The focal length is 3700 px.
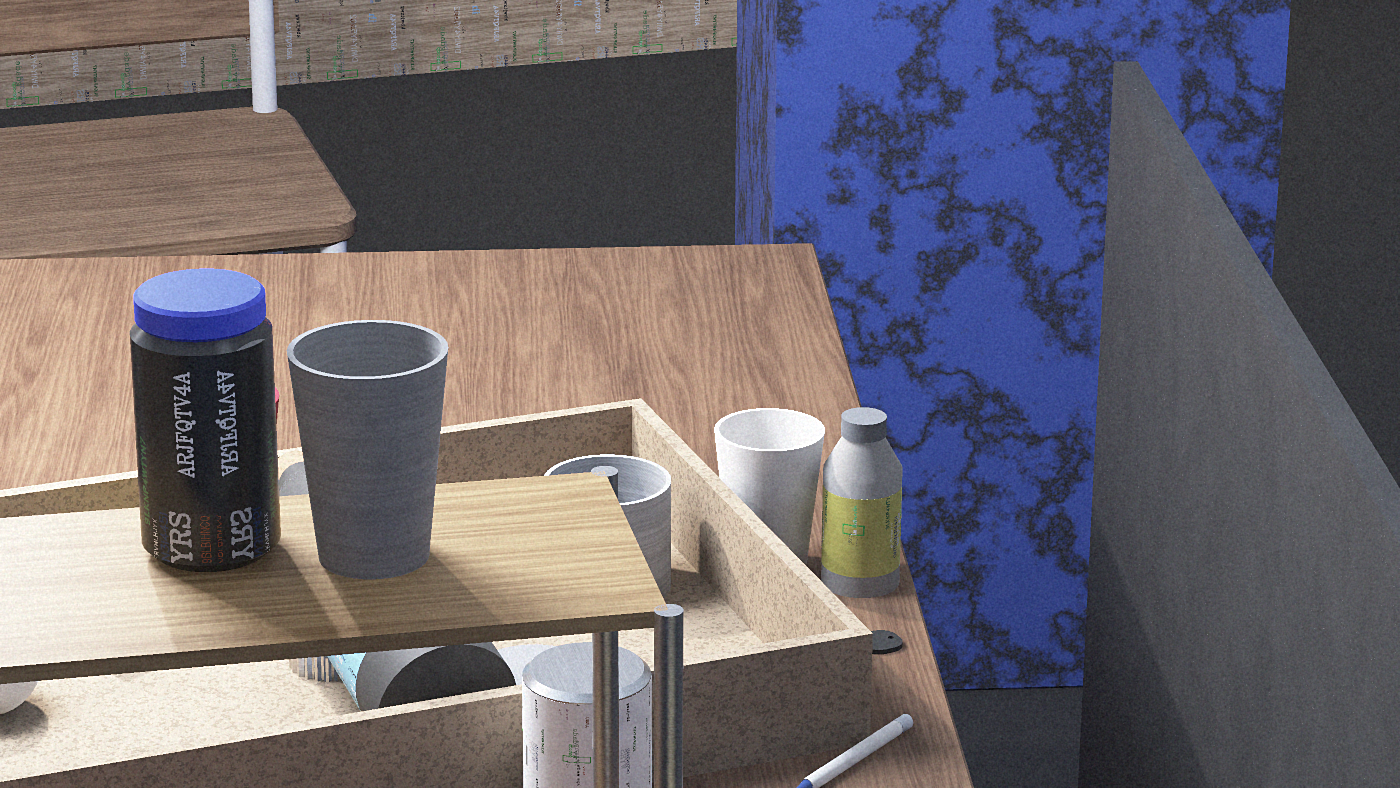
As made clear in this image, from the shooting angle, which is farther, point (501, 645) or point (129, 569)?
point (501, 645)

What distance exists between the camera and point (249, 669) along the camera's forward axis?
2.352m

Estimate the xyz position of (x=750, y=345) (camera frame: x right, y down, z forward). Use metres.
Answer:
(0.039, -0.038, 2.884)

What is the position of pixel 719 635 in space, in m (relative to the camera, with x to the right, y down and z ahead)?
(0.013, 0.157, 2.401)

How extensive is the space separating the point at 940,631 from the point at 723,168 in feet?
5.681

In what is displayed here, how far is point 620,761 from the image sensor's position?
2.106 meters

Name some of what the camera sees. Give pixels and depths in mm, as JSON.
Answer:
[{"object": "cup", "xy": [774, 468], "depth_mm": 2436}]

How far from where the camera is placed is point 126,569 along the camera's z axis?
1.750 metres

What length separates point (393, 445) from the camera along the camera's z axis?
1.710 meters

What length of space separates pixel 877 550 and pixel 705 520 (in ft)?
0.381

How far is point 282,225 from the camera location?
12.801ft

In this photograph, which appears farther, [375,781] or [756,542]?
[756,542]

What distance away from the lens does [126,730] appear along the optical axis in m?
2.274

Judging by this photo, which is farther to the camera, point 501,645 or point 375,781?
point 501,645

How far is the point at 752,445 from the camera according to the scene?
250.0 centimetres

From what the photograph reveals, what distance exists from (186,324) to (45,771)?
1.530ft

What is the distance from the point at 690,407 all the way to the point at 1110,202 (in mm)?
515

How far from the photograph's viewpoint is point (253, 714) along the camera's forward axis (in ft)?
7.528
